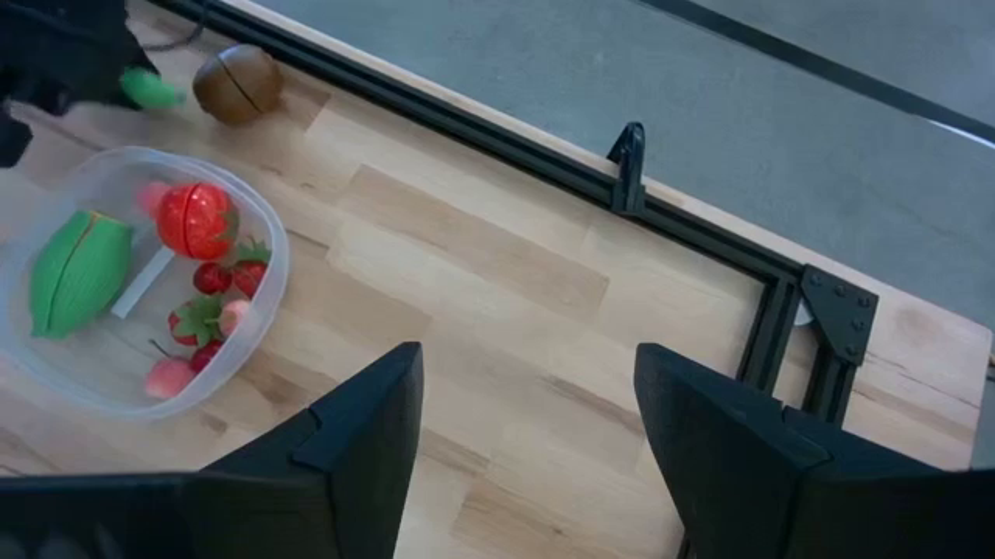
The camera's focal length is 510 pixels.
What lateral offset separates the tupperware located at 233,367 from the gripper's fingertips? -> Should be 179 millimeters to the left.
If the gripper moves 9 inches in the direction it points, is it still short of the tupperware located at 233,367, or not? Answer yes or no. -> No
